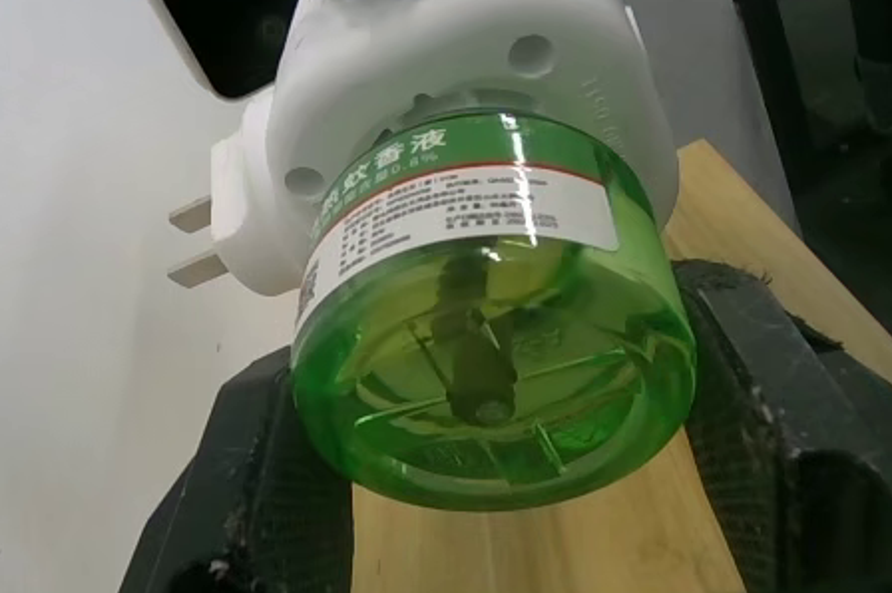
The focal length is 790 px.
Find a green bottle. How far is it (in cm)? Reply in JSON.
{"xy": [494, 347], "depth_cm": 7.7}
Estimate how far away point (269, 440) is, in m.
0.077
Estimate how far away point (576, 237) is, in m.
0.073
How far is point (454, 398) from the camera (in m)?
0.081
